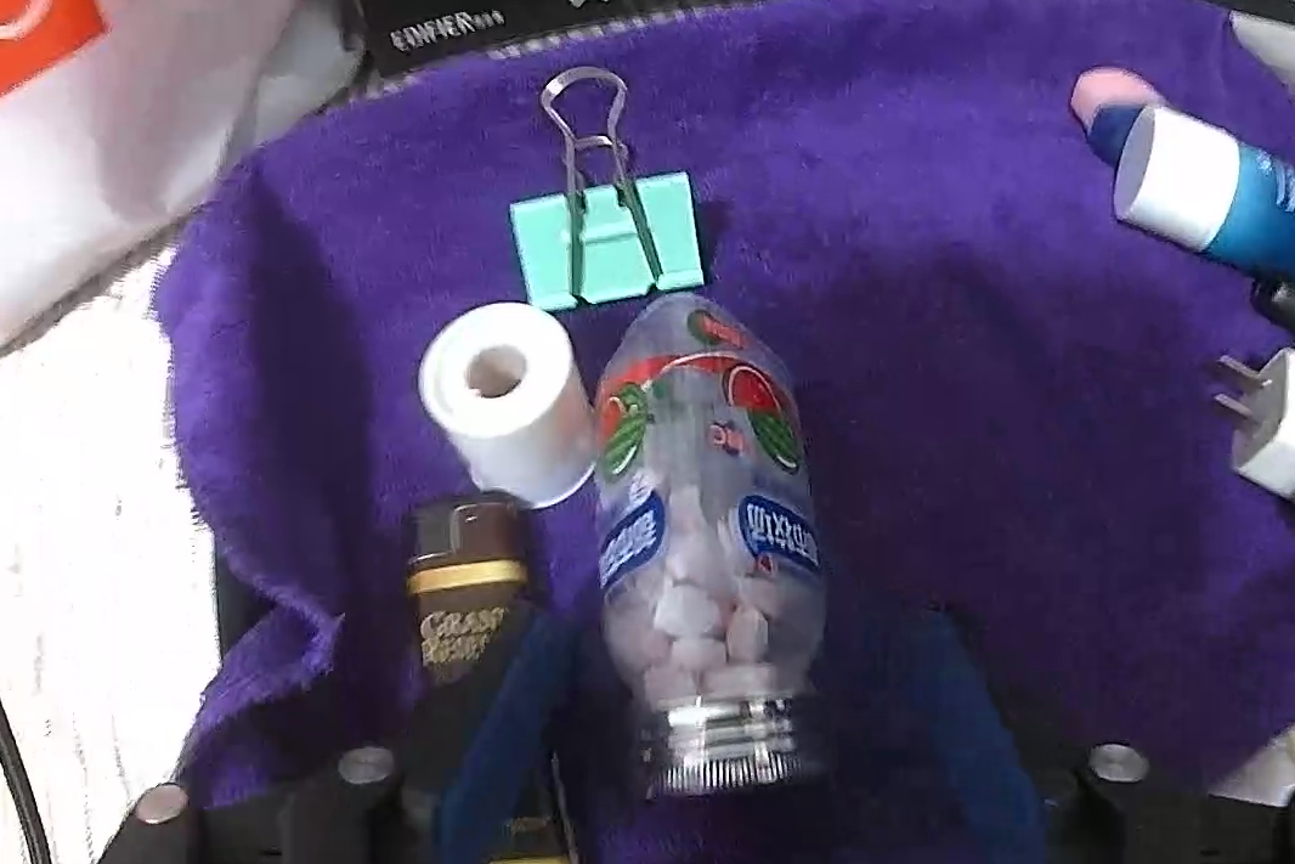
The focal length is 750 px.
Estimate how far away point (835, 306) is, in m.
0.17
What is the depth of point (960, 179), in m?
0.20
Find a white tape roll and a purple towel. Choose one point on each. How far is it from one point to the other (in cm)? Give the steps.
White tape roll: pixel (499, 385), depth ≈ 13.5 cm
Purple towel: pixel (999, 357), depth ≈ 16.8 cm
Offset in the image plane ≈ 10.6 cm
Depth offset = 16.8 - 13.5 = 3.3 cm
Straight-line distance = √(offset in the image plane² + depth offset²) = √(10.6² + 3.3²) = 11.1 cm
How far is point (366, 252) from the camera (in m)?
0.17
